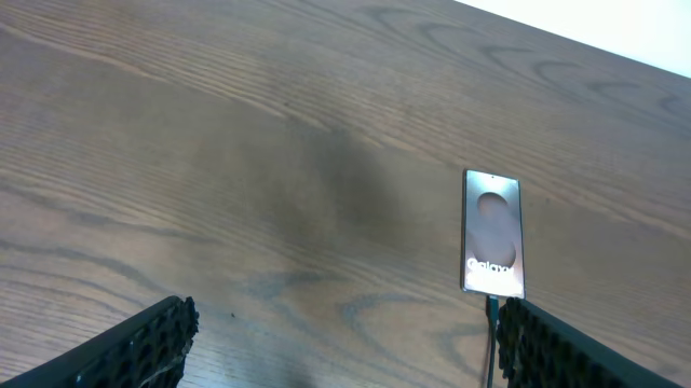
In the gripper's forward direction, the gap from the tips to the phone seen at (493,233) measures 30.3 cm.
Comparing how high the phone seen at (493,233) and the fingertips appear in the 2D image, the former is higher.
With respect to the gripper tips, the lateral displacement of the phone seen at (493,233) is 18.3 cm to the right.
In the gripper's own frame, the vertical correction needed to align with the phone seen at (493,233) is 16.5 cm down.
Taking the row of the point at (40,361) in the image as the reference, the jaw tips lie above it.
